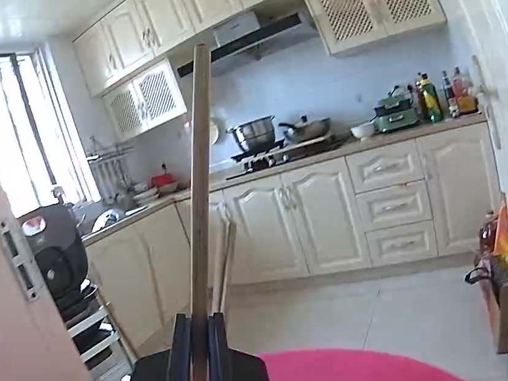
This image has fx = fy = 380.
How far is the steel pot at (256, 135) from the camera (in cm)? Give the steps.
Physical span: about 26.0 cm
Edges: (236, 142), (274, 130)
Span in pixels = sqrt((274 - 236)^2 + (142 - 130)^2) = 40 px
Depth = focal length * physical span / span in pixels = 380 * 26.0 / 40 = 247.0 cm
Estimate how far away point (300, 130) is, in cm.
216.0
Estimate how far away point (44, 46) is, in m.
2.56
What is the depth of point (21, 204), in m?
2.41
